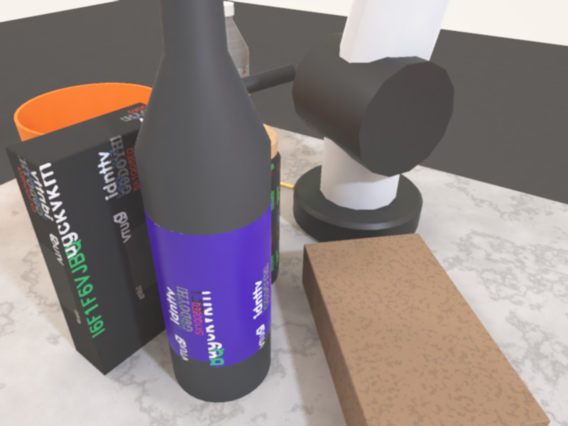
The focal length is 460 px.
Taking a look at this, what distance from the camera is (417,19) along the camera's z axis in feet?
1.27

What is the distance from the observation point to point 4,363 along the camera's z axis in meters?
0.36

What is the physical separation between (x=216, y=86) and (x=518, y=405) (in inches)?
10.18

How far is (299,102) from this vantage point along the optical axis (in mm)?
475

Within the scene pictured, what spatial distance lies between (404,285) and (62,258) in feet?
0.82

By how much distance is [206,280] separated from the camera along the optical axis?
26.8 centimetres

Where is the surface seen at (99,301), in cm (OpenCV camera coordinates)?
(-12.7, 6.1, 31.8)

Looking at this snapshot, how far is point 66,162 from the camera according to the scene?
10.30 inches

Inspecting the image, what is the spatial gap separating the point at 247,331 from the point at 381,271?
13.7cm

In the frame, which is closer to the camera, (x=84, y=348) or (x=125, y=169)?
(x=125, y=169)

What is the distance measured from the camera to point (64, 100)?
1.968 feet

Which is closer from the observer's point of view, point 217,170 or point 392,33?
point 217,170

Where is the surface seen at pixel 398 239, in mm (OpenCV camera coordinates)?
(105, 24, 422)

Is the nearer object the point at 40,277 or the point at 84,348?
the point at 84,348

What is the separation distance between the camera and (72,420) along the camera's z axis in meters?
0.32

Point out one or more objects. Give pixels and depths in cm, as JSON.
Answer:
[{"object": "box", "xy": [94, 232], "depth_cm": 29.4}]

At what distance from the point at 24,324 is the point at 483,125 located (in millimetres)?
2595

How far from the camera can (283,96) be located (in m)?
2.87
